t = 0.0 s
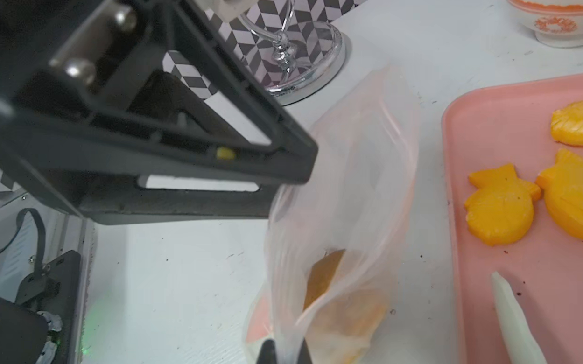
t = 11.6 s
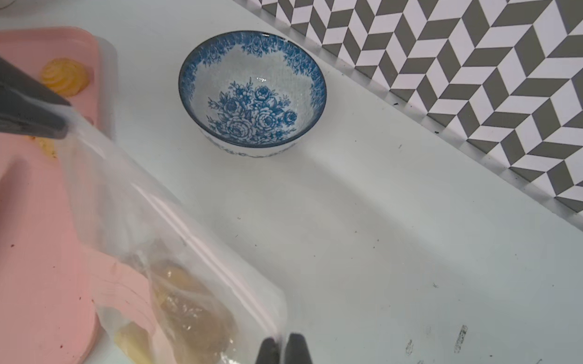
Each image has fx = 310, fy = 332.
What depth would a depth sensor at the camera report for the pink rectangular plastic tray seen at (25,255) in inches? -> 8.3 inches
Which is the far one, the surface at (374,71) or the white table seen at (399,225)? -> The surface at (374,71)
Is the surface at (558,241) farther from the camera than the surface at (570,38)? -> Yes
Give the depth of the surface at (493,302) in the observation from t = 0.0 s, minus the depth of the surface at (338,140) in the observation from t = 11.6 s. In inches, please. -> -5.9 inches
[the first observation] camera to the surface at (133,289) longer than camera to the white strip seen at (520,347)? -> Yes
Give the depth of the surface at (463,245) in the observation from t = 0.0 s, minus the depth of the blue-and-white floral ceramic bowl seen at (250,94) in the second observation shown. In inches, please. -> -5.0 inches
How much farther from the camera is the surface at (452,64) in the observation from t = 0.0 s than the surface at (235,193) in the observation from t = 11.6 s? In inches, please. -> 1.9 inches
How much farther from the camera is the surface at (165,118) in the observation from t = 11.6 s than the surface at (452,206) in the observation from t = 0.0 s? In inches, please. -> 2.8 inches
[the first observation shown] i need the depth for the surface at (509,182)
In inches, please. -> 8.4 inches
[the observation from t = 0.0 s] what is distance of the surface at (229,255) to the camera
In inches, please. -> 10.3 inches
